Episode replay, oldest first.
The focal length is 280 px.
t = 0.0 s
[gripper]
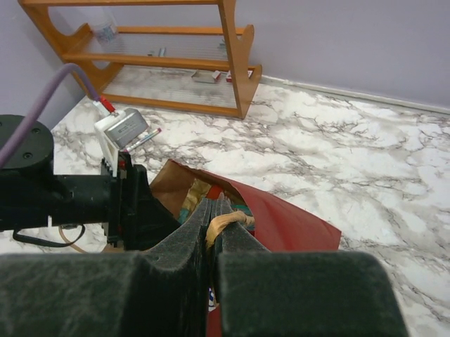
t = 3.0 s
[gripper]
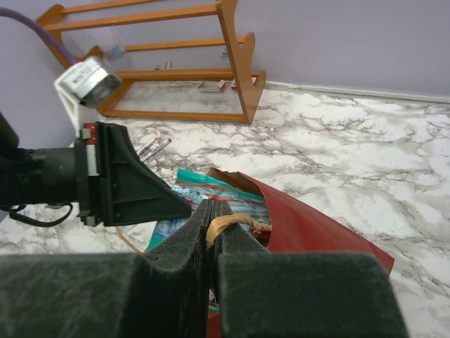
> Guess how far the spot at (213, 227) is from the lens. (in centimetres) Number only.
10.0
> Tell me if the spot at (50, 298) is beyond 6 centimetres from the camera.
nope
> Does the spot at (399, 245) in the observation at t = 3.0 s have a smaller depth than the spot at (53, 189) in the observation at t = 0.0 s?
nope
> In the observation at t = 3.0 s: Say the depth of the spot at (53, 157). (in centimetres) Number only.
25.9
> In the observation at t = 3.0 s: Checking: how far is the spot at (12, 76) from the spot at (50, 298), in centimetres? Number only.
89.3
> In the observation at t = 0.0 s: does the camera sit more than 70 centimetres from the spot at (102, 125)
nope
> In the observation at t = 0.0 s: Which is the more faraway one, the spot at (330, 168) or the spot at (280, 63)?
spot at (280, 63)
